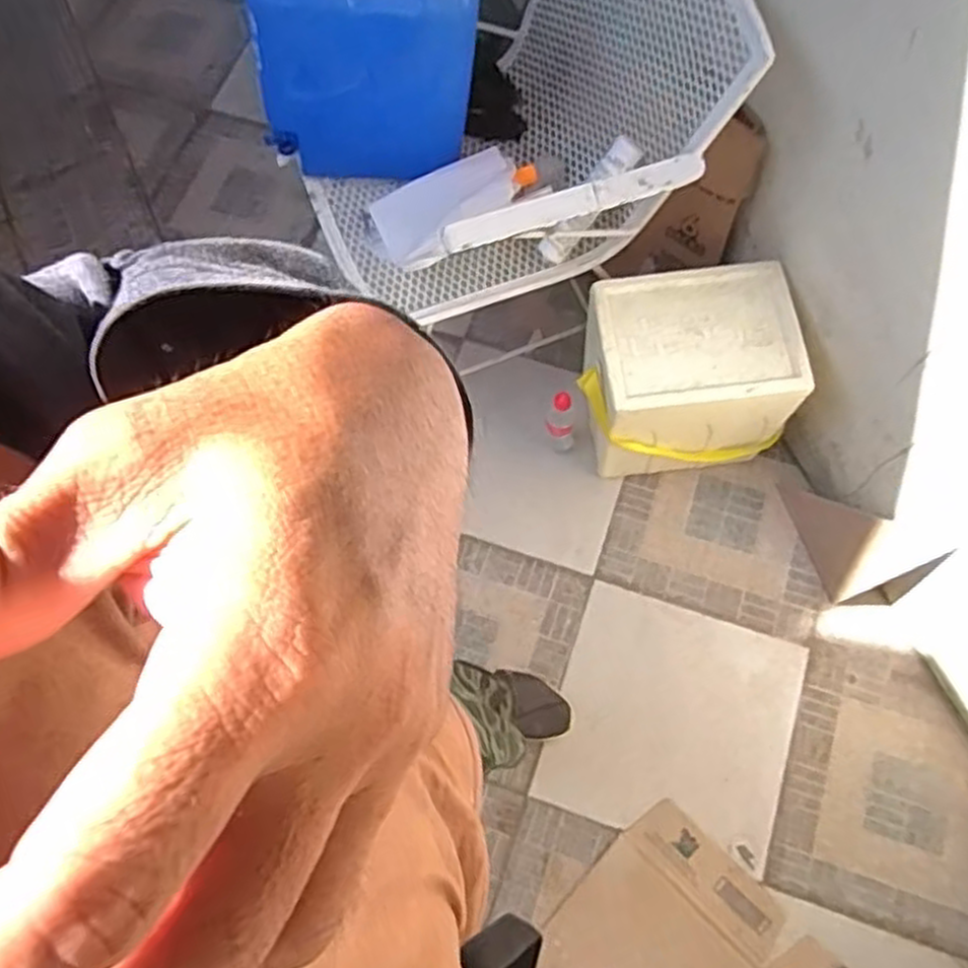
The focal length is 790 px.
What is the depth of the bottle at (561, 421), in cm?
146.8
